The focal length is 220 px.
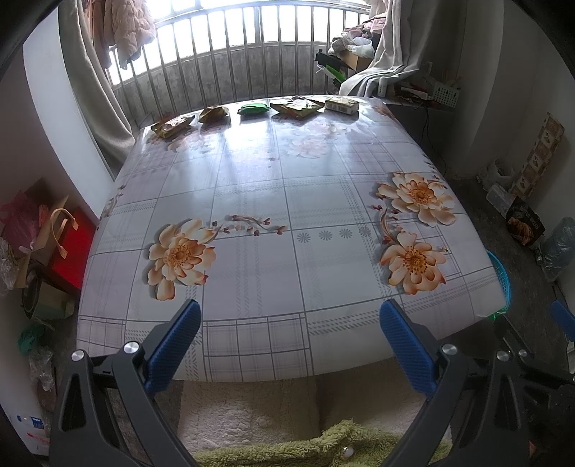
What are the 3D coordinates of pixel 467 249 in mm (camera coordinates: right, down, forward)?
(241, 10, 225)

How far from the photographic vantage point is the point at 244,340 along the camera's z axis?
0.602 feet

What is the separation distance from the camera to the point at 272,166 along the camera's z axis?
32.8 centimetres

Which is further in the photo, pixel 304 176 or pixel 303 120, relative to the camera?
pixel 303 120

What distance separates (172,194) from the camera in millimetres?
302

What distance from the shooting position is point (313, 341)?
0.18m

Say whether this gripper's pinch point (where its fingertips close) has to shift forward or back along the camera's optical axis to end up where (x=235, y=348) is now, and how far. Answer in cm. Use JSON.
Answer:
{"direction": "forward", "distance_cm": 4.9}

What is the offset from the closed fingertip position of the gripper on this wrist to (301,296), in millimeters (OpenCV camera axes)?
(14, 17, 76)

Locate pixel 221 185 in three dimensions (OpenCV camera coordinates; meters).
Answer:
(-0.096, -0.083, 0.307)

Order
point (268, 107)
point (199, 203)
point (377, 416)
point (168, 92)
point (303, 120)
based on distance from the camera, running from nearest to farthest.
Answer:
point (377, 416) < point (199, 203) < point (303, 120) < point (268, 107) < point (168, 92)

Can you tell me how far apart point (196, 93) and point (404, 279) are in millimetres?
2180

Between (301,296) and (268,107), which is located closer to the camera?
(301,296)

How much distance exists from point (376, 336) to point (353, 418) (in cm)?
8.6

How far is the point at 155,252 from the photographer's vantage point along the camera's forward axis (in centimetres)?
24.1

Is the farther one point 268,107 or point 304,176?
point 268,107

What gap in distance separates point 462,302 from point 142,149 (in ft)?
2.17

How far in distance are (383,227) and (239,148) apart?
0.28 m

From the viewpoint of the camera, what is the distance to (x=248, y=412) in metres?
0.16

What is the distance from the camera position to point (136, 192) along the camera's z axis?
0.31 m

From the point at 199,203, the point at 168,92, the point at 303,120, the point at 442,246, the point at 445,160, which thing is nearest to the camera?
the point at 442,246

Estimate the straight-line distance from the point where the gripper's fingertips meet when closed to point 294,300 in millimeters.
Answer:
76

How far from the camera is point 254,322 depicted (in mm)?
192

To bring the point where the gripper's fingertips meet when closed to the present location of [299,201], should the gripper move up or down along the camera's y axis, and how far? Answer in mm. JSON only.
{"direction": "up", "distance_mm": 86}

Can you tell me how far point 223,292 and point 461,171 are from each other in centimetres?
148.4

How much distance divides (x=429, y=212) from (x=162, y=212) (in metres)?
0.38

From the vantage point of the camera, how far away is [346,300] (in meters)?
0.20

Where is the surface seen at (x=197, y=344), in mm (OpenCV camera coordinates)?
(-85, 96, 179)
